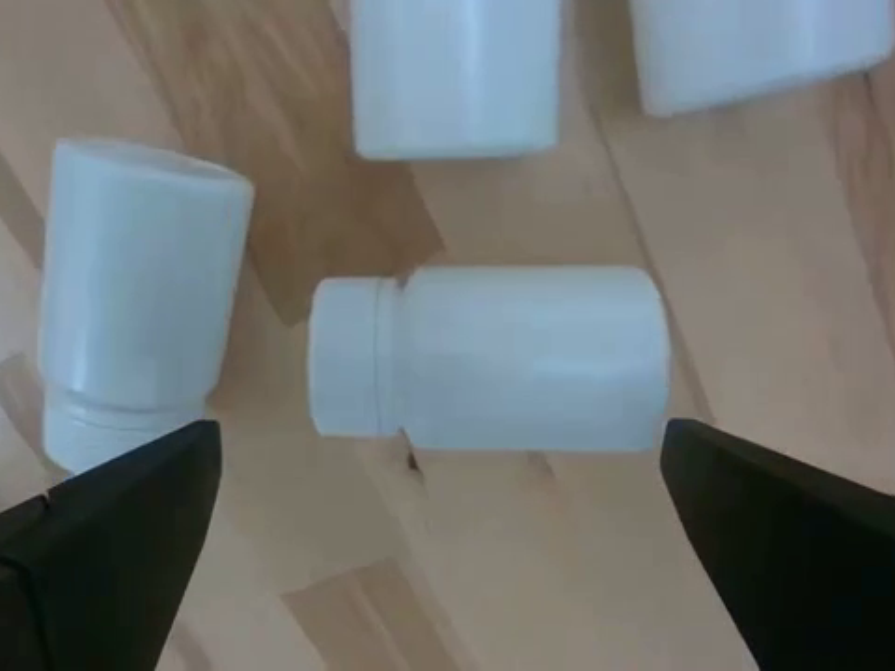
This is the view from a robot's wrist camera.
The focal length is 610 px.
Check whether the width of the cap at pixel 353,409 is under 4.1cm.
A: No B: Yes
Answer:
B: Yes
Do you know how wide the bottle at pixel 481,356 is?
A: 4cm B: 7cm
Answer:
A: 4cm
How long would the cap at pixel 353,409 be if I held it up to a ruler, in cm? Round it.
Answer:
3cm
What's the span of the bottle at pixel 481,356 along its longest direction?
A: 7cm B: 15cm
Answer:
A: 7cm
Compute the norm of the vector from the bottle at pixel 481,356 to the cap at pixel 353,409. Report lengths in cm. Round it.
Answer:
3cm
